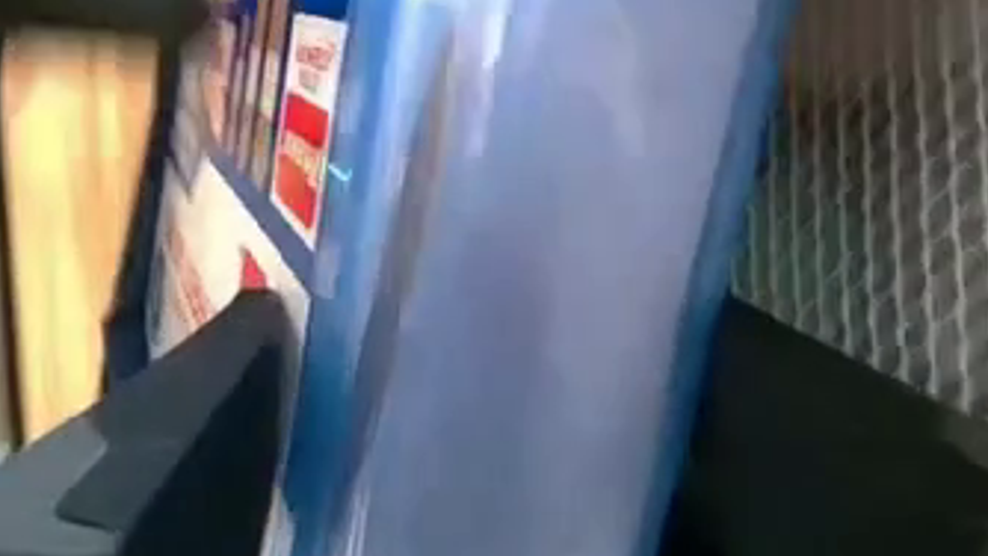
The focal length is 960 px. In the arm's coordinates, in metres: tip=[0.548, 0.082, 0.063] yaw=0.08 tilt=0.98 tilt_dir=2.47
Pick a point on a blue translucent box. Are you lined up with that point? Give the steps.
Blue translucent box: pixel (548, 110)
Going straight down, the gripper lands at: (780, 356)
Offset right in the picture ≈ 0.024 m, after correcting for the viewing angle (in raw pixels, the point is left of the landing spot)
Offset up in the picture ≈ 0.017 m
Picture right, in the arm's axes = (cos(yaw), sin(yaw)) = (cos(0.08), sin(0.08)) = (0.997, 0.080)
Picture up, in the arm's axes = (-sin(yaw), cos(yaw)) = (-0.080, 0.997)
Move = offset right × picture right + offset up × picture up = 0.024 × (0.997, 0.080) + 0.017 × (-0.080, 0.997) = (0.023, 0.019) m
Target = tip + move = (0.548, 0.082) + (0.023, 0.019) = (0.571, 0.101) m
Length of the move = √(0.023² + 0.019²) = 0.030 m
Lined up (within 0.02 m)? 0.030 ≥ 0.02, so no
